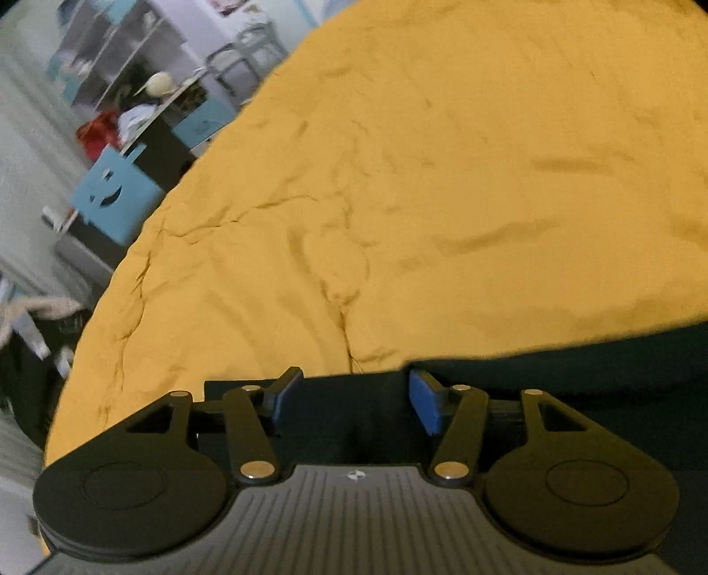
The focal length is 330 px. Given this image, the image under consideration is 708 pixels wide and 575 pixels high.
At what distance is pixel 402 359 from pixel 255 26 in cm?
177.0

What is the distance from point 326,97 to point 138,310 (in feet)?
1.638

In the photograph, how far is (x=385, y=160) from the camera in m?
0.346

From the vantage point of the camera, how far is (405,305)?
9.30 inches

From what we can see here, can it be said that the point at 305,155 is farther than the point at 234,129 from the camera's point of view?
No

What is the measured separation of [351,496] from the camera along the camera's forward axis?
5.5 cm

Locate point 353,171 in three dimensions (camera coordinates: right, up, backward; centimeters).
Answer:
(0.1, 14.1, -36.2)

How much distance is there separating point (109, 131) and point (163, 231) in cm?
201.7

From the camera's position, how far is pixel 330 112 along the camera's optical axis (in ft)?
1.631

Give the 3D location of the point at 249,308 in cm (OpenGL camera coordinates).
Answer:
(-10.2, -1.4, -31.1)

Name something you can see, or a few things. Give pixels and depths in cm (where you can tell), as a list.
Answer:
- mustard-yellow bed cover [398, 177]: 31.8 cm
- pants [575, 367]

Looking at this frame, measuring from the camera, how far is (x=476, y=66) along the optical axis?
39.3 centimetres

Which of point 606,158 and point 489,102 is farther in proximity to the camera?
point 489,102

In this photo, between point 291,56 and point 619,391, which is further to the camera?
point 291,56

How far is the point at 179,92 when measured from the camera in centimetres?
128.9

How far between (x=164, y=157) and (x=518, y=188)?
2.030 m

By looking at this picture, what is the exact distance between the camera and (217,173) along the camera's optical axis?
1.653ft

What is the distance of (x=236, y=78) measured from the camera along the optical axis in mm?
1322
